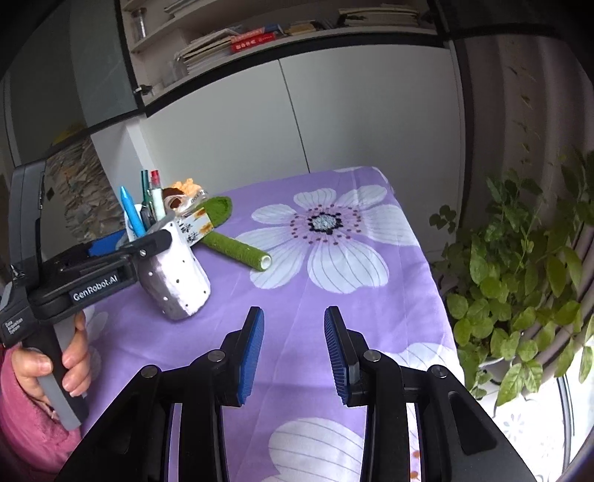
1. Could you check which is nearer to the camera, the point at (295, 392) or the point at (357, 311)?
The point at (295, 392).
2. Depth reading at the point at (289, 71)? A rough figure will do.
49cm.
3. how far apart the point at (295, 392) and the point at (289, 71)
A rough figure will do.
70cm.
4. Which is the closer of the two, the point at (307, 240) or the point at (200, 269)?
The point at (200, 269).
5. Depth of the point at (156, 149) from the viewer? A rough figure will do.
66cm.
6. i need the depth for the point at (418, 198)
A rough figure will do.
69cm.
